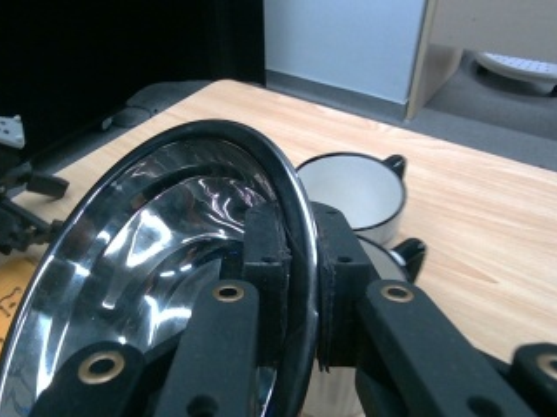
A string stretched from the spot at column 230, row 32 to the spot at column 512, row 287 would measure 1.488 meters.
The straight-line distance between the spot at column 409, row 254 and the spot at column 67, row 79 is 1.492 meters.
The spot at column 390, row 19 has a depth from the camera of 1.427 meters.
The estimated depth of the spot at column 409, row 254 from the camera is 0.250 meters.
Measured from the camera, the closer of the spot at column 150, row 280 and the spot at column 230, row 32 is the spot at column 150, row 280.
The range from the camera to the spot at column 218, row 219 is 0.167 meters.
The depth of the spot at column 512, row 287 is 0.324 meters.
